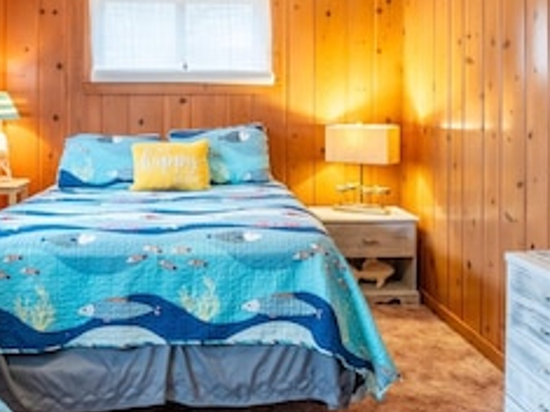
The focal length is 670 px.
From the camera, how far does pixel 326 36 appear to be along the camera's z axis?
4.50m

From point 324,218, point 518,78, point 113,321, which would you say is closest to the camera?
point 113,321

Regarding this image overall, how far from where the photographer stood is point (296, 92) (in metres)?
4.51

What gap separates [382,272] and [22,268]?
2298 mm

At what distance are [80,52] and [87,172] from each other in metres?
1.00

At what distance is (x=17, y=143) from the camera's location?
14.5ft

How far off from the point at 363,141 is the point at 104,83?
1.75 meters

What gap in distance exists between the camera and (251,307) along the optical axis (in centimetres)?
254

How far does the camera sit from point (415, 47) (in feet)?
14.0

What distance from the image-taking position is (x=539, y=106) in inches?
111

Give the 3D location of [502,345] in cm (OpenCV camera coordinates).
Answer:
(99, 59, 315)

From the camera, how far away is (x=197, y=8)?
4357 millimetres

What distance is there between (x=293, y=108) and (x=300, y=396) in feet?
7.70

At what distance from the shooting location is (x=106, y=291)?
2.48 m

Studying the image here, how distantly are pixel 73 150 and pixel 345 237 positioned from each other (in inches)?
66.2

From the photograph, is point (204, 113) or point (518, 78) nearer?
point (518, 78)

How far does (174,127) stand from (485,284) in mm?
2205

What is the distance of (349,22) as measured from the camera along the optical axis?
14.8 feet

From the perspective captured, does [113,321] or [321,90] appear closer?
[113,321]

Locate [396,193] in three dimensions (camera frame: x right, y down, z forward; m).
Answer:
(0.81, -0.11, 4.62)

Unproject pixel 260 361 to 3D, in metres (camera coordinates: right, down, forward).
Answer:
(-0.06, 0.57, 2.60)

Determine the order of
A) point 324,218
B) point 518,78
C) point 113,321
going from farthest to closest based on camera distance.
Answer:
point 324,218, point 518,78, point 113,321

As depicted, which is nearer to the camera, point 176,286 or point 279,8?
point 176,286
